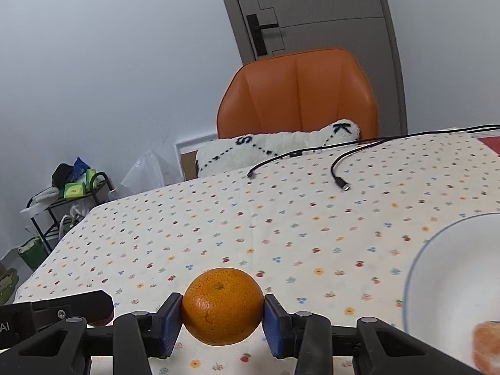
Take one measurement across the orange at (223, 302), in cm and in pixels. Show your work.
Actual size ~ 3.5 cm
Opposite edges: (223, 268), (223, 345)
Size in pixels = 345 - 268 = 77 px
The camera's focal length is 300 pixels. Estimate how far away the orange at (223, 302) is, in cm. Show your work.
Distance from the camera = focal length * actual size / size in pixels = 300 * 3.5 / 77 = 13.6 cm
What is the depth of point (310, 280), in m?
0.243
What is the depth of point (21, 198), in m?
2.029
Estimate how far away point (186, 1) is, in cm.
128.1
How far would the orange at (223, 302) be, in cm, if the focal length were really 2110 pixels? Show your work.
Distance from the camera = focal length * actual size / size in pixels = 2110 * 3.5 / 77 = 95.9 cm
